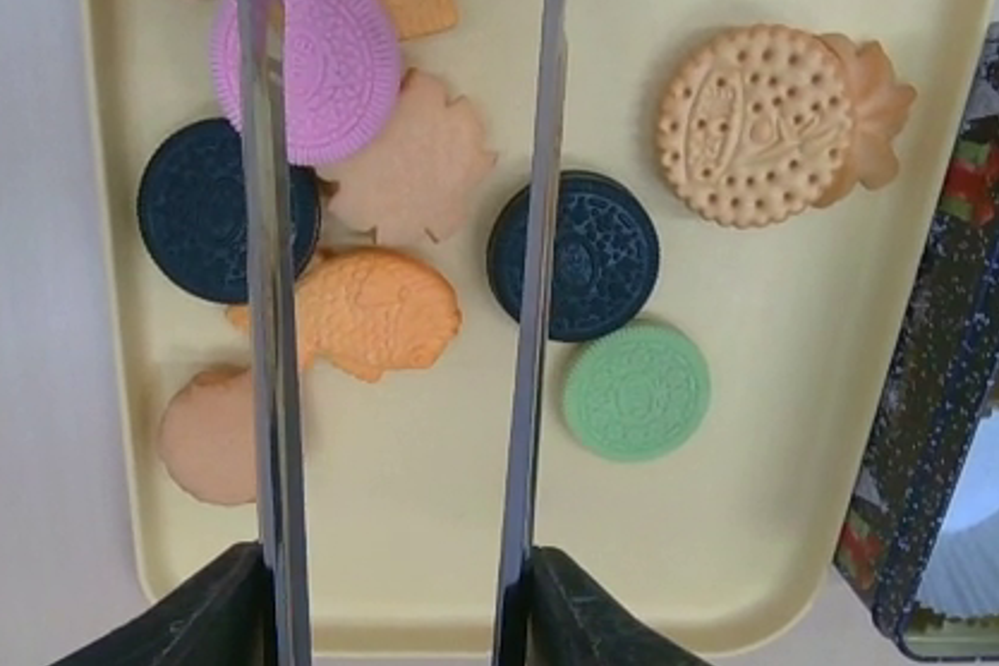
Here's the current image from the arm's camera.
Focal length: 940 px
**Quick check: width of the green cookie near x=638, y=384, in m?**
0.043 metres

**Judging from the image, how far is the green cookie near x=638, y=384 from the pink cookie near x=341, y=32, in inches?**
5.0 inches

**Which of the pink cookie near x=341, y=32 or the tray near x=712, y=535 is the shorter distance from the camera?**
The pink cookie

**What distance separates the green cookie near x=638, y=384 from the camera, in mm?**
275 millimetres

